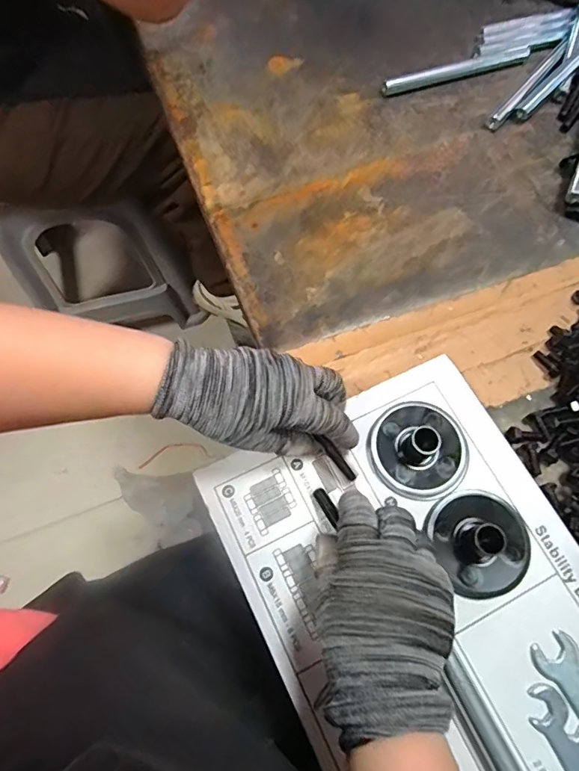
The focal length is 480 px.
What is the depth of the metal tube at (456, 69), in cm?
54.2
